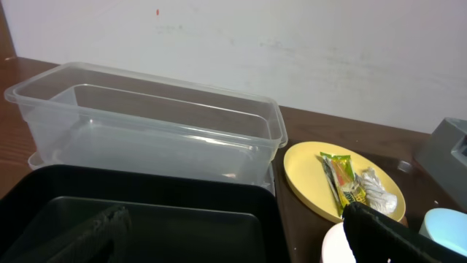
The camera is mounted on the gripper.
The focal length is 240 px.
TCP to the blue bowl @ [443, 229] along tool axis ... 15cm.
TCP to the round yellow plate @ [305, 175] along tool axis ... 24cm.
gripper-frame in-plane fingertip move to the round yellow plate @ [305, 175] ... 11cm right, then 16cm down.
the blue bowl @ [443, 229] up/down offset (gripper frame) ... 18cm down.
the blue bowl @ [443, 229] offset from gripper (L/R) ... 27cm right.
